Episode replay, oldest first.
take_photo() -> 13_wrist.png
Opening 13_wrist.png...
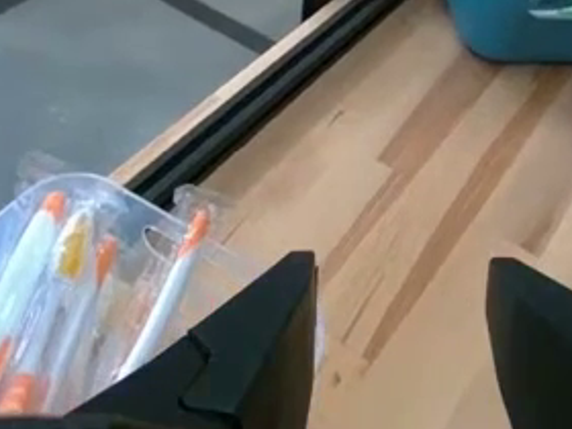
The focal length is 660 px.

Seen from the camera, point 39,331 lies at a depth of 257 millimetres.
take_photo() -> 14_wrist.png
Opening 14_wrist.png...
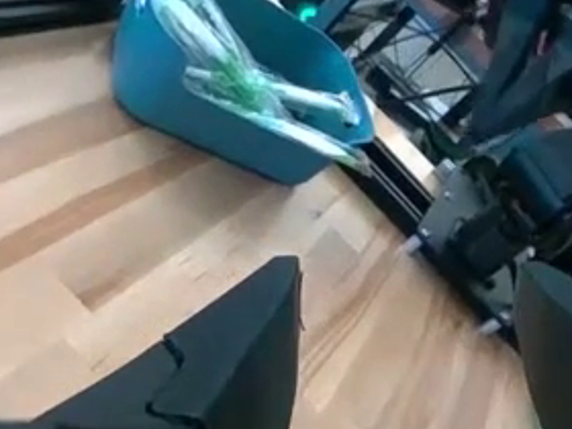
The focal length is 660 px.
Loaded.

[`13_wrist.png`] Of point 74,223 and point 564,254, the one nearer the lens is point 74,223.
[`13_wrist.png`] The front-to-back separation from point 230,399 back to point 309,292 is 28 millimetres.
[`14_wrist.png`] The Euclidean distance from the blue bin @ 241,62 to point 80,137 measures 146 millimetres.
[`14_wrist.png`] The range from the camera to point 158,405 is 63 millimetres.
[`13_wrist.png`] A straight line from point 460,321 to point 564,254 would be 82 millimetres long.
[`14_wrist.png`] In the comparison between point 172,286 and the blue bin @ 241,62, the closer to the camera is point 172,286.
